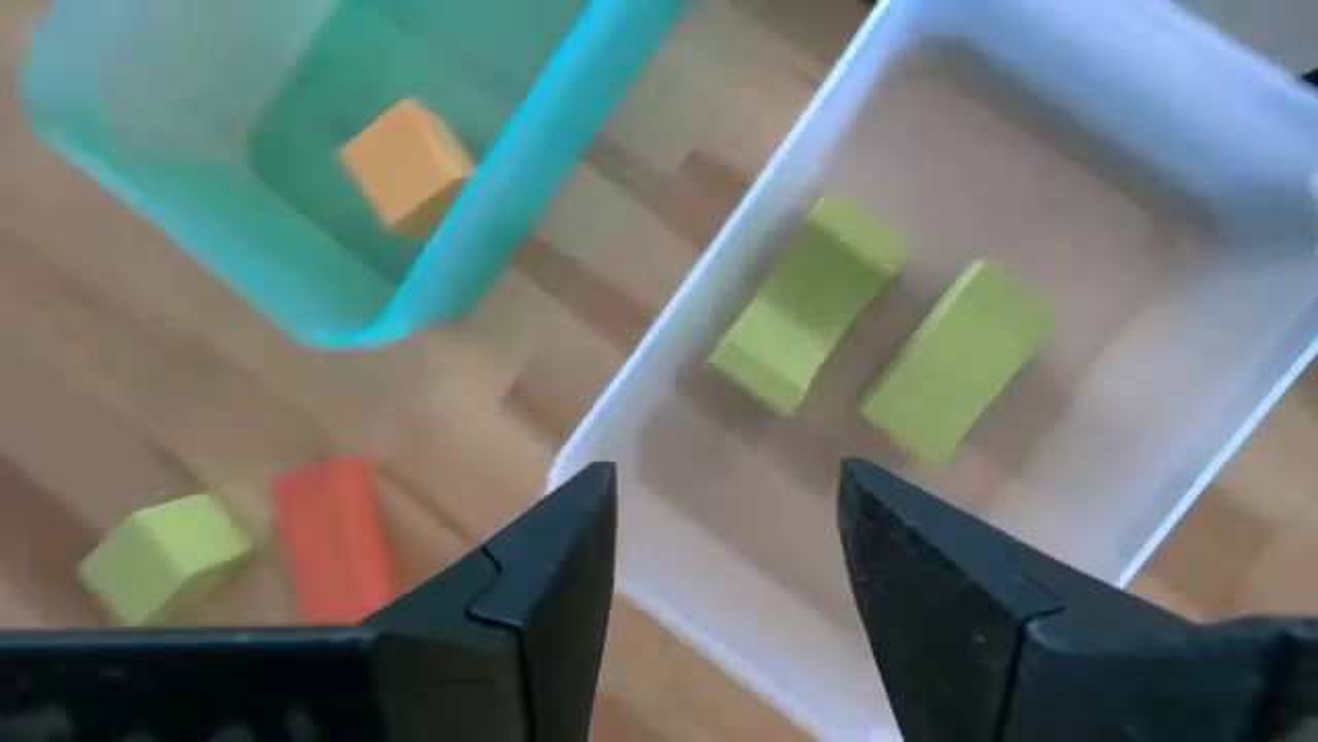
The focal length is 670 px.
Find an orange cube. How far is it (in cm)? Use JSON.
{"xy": [408, 165], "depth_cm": 20.8}
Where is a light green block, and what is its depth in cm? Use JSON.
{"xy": [176, 547], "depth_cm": 22.6}
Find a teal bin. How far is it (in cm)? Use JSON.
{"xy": [202, 99], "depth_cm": 22.9}
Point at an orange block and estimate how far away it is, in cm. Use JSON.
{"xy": [326, 508], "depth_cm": 23.2}
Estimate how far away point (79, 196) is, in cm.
25.5
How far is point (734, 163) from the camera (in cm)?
22.8
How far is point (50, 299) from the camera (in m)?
0.257
